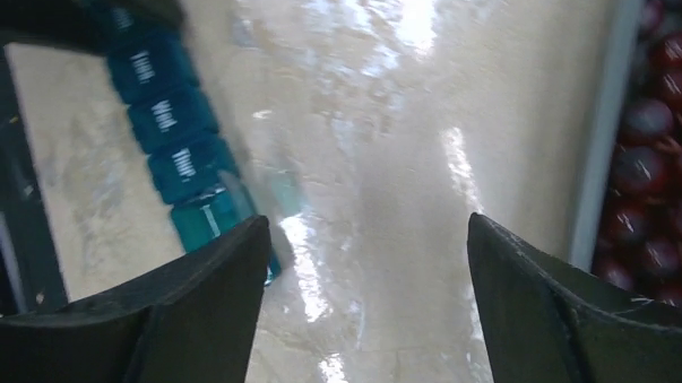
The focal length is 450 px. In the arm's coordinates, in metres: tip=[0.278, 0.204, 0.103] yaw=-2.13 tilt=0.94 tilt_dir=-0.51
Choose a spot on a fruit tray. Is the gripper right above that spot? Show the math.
Fruit tray: pixel (647, 231)
Where the gripper would land: (380, 214)
Gap right in the picture ≈ 0.114 m
Gap up in the picture ≈ -0.005 m
Picture right, in the arm's axes = (cos(yaw), sin(yaw)) = (cos(-2.13), sin(-2.13)) = (-0.531, -0.848)
Picture up, in the arm's axes = (-sin(yaw), cos(yaw)) = (0.848, -0.531)
Move = gap right × picture right + gap up × picture up = 0.114 × (-0.531, -0.848) + (-0.005) × (0.848, -0.531) = (-0.065, -0.094) m
New position = tip + move = (0.278, 0.204) + (-0.065, -0.094) = (0.213, 0.110) m
Length of the move = √((-0.065)² + (-0.094)²) = 0.114 m
Lined up (within 0.02 m)? 0.114 ≥ 0.02, so no
